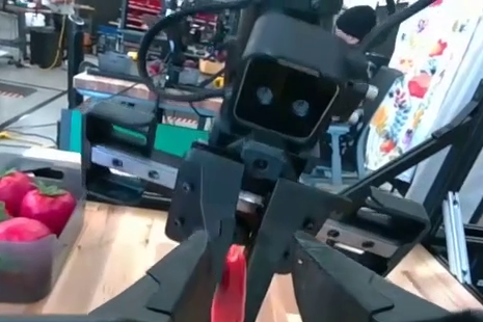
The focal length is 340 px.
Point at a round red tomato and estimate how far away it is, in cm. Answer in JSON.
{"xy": [49, 203], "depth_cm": 40.5}
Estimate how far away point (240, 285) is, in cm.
10.9
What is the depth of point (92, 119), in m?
0.172
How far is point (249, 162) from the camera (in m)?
0.169
